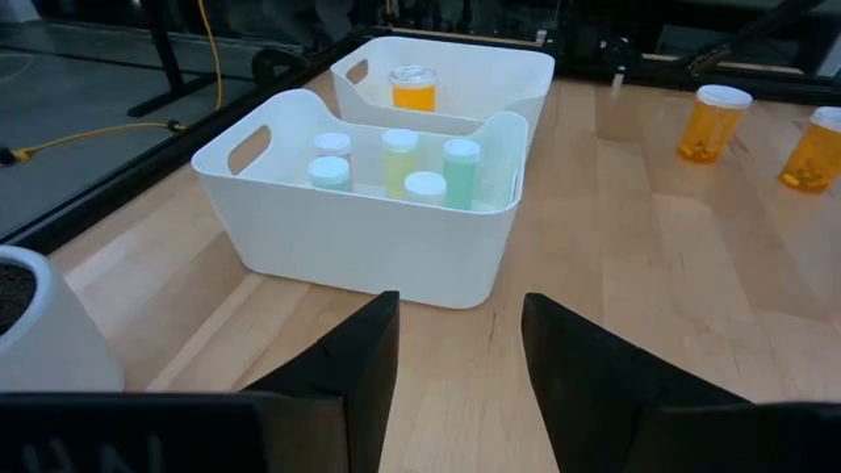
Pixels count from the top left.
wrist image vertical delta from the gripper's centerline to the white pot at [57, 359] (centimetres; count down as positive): 4.9
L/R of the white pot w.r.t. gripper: left
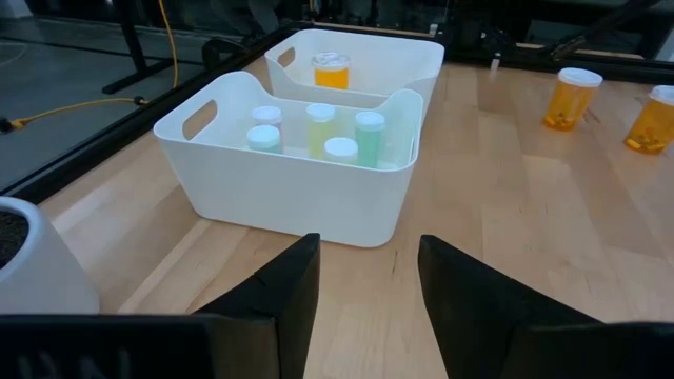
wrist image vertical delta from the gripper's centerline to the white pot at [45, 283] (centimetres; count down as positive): 4.7
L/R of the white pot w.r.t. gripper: left
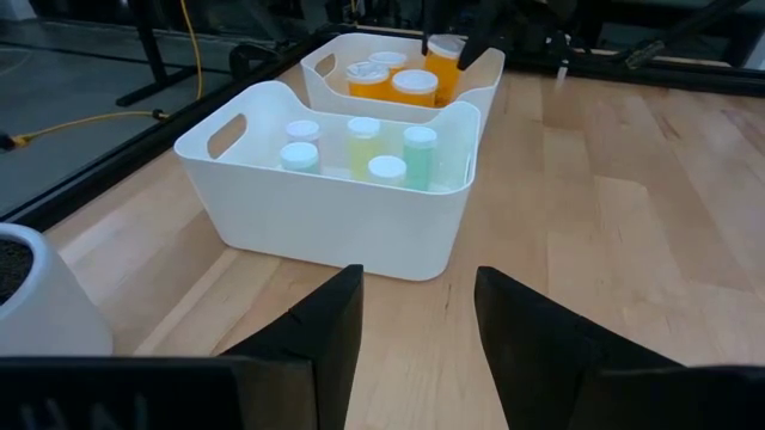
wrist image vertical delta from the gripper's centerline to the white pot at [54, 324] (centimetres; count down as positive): 4.9
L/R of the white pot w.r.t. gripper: left
